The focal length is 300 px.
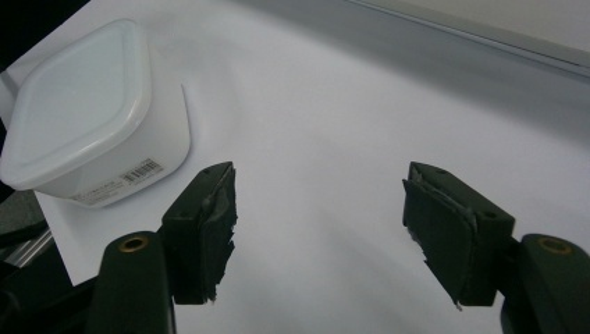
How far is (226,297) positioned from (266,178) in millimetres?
78

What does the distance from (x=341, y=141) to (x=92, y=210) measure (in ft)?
0.67

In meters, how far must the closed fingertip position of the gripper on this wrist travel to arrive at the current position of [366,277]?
0.08

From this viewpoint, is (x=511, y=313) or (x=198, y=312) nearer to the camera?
(x=511, y=313)

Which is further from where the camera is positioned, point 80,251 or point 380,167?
point 80,251

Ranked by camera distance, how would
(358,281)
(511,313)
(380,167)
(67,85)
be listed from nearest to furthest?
(511,313)
(358,281)
(380,167)
(67,85)

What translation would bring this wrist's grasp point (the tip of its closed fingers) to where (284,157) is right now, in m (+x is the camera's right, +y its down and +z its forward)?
(-0.016, -0.013, 0.098)

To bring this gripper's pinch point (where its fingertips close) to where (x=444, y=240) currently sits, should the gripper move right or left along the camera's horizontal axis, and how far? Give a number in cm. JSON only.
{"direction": "right", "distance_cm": 3.1}

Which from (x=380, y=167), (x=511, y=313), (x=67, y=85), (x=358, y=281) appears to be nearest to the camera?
(x=511, y=313)

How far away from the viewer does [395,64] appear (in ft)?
0.71

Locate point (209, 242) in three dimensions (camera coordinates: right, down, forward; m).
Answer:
(-0.021, 0.019, 0.074)

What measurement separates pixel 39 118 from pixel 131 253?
204 mm

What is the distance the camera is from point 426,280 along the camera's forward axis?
0.15 meters

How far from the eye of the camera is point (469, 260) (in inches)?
2.74

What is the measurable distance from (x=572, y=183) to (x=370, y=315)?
122 mm

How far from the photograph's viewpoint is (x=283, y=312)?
0.546 feet

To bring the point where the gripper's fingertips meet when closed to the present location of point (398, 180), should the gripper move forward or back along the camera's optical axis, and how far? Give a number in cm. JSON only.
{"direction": "forward", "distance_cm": 6.7}

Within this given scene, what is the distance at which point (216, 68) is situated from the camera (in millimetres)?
274

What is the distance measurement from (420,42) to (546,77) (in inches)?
3.12

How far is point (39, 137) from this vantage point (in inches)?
7.68

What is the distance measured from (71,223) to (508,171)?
12.23 inches

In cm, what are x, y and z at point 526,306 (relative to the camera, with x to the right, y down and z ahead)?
(4.7, 2.8, 6.1)

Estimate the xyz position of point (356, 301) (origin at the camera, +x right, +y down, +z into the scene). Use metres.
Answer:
(0.033, 0.071, 0.158)

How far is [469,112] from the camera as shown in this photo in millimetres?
184

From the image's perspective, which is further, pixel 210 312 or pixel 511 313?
pixel 210 312

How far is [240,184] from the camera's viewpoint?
21.2cm

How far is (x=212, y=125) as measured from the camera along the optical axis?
0.24m
